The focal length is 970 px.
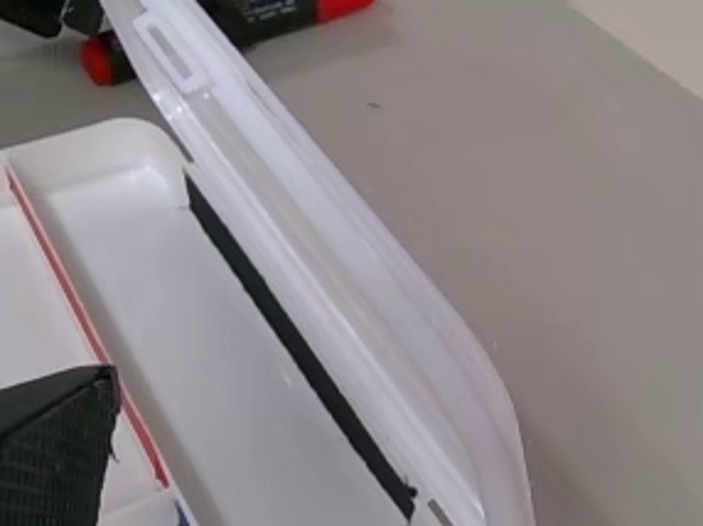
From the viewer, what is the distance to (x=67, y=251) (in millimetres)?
296

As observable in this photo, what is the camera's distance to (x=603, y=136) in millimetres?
345

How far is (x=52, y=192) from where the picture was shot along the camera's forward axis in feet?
1.032

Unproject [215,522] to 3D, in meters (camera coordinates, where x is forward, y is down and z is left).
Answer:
(0.232, 0.063, 0.033)

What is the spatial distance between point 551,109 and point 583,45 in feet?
0.154

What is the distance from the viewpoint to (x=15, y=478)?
0.076 m

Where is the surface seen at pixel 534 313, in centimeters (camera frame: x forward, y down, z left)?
(28.1, 1.5, -5.3)

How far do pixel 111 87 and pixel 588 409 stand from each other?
0.208m

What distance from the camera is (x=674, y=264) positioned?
0.298m

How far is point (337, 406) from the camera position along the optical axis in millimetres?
256

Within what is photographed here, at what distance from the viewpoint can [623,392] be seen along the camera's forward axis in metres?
0.261

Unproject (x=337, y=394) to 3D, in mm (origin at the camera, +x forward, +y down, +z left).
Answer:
(258, 35, 4)

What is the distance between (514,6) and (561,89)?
61mm

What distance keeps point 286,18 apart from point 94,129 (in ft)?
0.333

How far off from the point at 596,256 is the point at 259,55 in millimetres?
155

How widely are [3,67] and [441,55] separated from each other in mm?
164

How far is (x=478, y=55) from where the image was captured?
380 millimetres

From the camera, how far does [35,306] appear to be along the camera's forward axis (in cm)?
28.0
